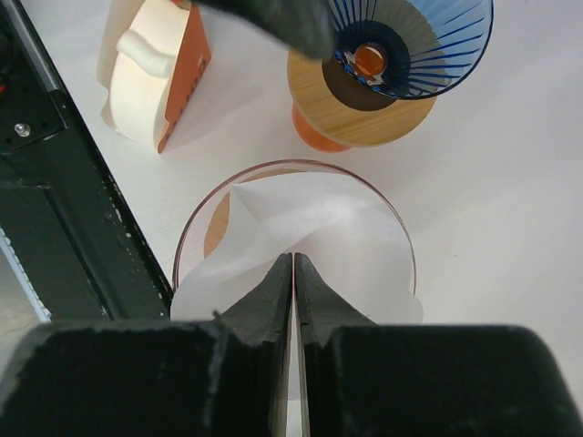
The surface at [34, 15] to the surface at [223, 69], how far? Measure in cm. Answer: From the surface at [34, 15] to the surface at [223, 69] it is 20.7 centimeters.
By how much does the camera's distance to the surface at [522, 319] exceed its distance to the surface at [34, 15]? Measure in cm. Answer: How much farther the surface at [522, 319] is than the surface at [34, 15] from the camera: 5.9 centimeters.
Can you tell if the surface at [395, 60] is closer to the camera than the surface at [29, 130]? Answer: Yes
